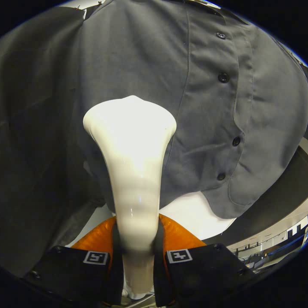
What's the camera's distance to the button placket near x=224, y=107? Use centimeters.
20.4cm
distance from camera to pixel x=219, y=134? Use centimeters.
22.4cm
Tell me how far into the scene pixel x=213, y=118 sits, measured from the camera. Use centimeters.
21.2cm
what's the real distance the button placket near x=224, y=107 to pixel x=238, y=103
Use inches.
1.5in
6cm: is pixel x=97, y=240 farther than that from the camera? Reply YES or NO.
YES
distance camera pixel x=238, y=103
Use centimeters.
20.0cm
